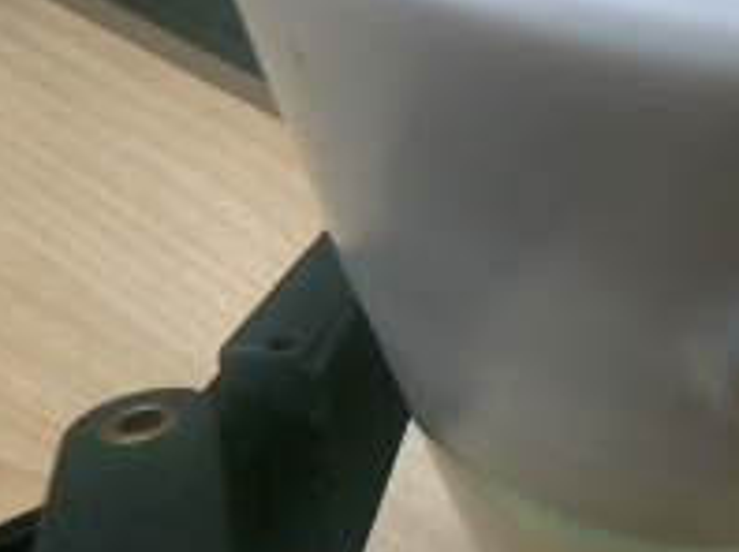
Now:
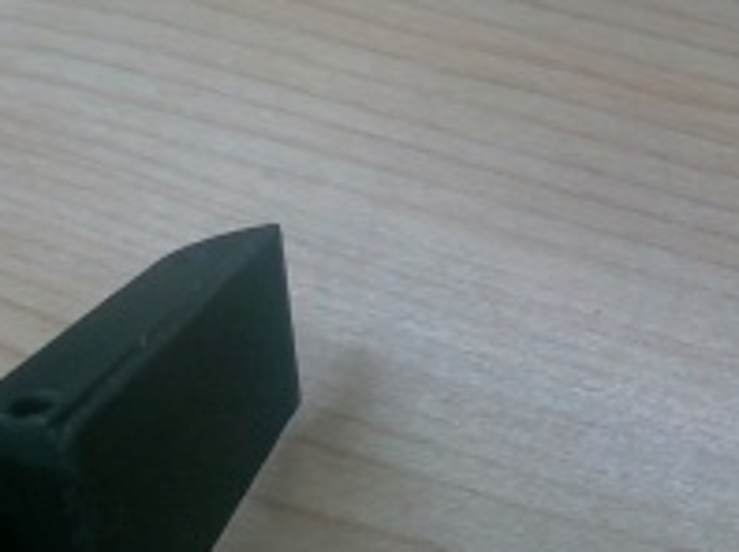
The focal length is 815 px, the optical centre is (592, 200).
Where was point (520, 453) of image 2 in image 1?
out of view
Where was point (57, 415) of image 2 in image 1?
on the gripper
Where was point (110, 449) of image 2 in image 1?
on the gripper
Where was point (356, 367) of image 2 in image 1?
out of view
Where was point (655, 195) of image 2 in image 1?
out of view
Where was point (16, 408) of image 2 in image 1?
on the gripper
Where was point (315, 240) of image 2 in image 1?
out of view
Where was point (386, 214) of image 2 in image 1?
out of view
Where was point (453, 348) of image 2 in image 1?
out of view
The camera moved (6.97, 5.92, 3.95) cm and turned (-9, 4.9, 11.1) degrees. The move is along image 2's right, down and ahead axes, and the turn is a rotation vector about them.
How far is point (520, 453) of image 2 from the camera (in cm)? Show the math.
In image 1: out of view, so can't triangulate
Depth ~ 10.5 cm
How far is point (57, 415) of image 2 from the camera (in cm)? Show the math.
In image 1: it moves with the camera, so can't triangulate
Depth ~ 5.5 cm
